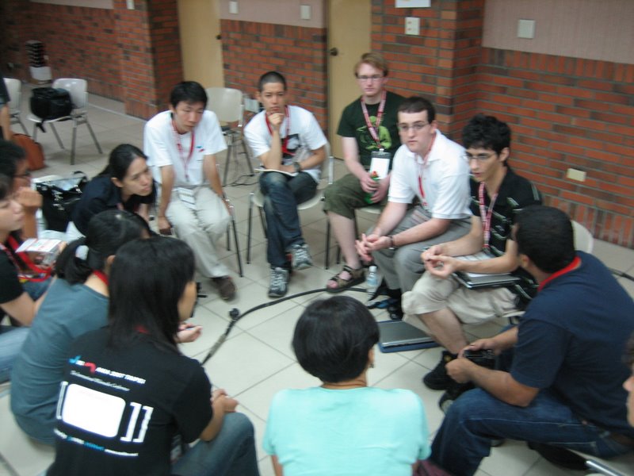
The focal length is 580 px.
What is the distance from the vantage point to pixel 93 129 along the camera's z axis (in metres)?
6.83

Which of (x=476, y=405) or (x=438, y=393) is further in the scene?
(x=438, y=393)

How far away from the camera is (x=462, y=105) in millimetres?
4219

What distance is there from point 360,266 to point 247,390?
46.0 inches

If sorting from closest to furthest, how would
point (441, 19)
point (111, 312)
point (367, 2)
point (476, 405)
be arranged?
point (111, 312) < point (476, 405) < point (441, 19) < point (367, 2)

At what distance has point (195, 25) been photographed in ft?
21.6

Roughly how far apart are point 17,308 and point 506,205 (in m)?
1.99

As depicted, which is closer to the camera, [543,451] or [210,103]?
[543,451]

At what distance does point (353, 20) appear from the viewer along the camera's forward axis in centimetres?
499

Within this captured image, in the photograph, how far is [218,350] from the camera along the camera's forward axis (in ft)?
9.78

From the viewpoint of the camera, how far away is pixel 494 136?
2.41 m

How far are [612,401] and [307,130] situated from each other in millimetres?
2450

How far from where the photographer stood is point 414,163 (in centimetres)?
300

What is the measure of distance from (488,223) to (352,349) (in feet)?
4.62

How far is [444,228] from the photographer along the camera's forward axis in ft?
9.57

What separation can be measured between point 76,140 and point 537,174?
4.90 meters

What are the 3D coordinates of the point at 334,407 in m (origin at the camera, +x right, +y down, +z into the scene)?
(0.04, 0.39, 1.32)

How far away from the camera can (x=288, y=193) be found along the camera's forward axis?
348 cm

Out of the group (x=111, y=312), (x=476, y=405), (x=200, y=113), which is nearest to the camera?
(x=111, y=312)

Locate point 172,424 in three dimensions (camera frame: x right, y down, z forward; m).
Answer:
(-0.37, 0.47, 1.47)

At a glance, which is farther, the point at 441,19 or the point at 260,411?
the point at 441,19

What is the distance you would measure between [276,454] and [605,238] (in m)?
3.25

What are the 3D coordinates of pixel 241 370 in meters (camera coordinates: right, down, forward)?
(-0.37, 0.65, 2.81)
